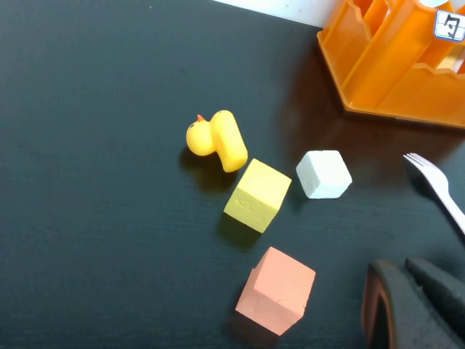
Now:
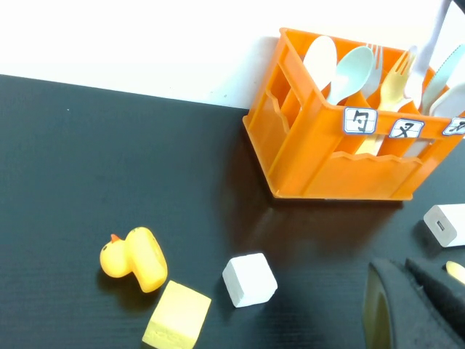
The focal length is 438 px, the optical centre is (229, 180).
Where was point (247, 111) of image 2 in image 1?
[321, 28]
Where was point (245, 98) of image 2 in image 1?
[318, 16]
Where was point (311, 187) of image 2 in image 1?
[386, 100]
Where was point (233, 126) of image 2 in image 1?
[306, 41]
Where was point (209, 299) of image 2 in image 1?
[290, 179]
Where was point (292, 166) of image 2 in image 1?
[371, 74]
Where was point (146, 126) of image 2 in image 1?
[223, 31]
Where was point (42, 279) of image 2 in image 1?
[134, 148]
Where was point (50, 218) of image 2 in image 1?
[138, 99]
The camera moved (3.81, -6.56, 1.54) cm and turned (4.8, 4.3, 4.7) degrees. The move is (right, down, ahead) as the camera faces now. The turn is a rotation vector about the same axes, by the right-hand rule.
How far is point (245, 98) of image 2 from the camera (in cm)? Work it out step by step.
Match in image 1: (318, 16)
Lens distortion: small
Without the rotation = (318, 16) rotated by (-4.8, -4.3, -4.7) degrees = (271, 53)
Parallax in y = 53 - 98 = -45 px
Pixels from centre = 53 - 180 = -127 px
Depth = (focal length * move down - pixels from centre * move ahead) / parallax = (438 * (-6.56) - (-127) * 1.54) / (-45) = (-2873.28 - (-195.58)) / (-45) = -2677.7 / (-45) = 59.5 cm
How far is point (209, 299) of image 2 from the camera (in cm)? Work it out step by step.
Match in image 1: (290, 179)
Lens distortion: small
Without the rotation = (290, 179) rotated by (-4.8, -4.3, -4.7) degrees = (258, 212)
Parallax in y = 212 - 299 = -87 px
Pixels from centre = 212 - 180 = 32 px
Depth = (focal length * move down - pixels from centre * move ahead) / parallax = (438 * (-6.56) - 32 * 1.54) / (-87) = (-2873.28 - 49.28) / (-87) = -2922.56 / (-87) = 33.6 cm
